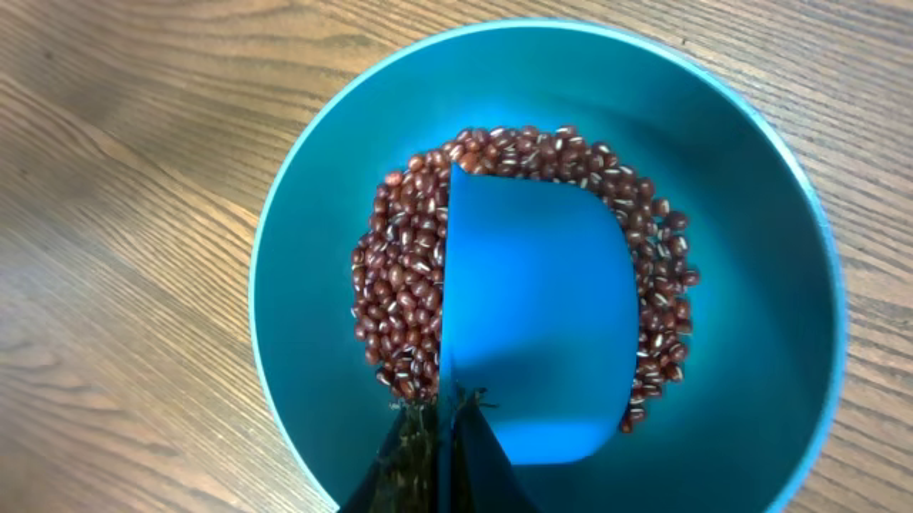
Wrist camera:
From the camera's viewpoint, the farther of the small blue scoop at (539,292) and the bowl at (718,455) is the bowl.
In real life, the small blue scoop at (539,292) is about 7.0 centimeters long.
